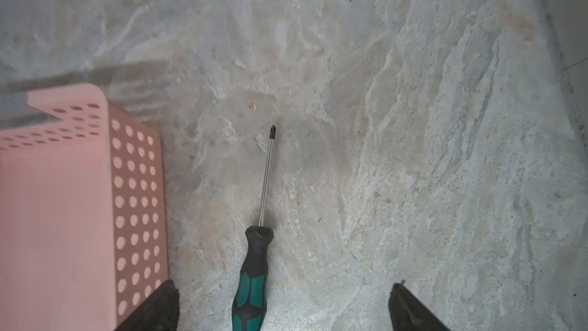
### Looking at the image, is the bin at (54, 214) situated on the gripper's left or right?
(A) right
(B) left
(B)

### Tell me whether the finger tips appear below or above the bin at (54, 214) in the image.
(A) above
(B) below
(B)

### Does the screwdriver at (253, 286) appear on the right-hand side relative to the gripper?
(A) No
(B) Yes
(A)

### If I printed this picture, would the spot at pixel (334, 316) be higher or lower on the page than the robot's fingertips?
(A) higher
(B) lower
(B)

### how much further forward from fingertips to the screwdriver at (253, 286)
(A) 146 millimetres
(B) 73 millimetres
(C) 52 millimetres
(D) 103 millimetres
(B)

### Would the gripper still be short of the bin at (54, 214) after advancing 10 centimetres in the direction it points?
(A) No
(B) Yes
(B)

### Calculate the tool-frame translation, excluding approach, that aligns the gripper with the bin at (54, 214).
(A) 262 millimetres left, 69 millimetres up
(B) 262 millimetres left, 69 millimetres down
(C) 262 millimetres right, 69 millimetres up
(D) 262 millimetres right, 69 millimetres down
(B)

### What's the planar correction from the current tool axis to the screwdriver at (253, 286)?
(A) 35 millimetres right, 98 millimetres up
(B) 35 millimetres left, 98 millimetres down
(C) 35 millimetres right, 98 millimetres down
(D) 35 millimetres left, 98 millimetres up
(B)

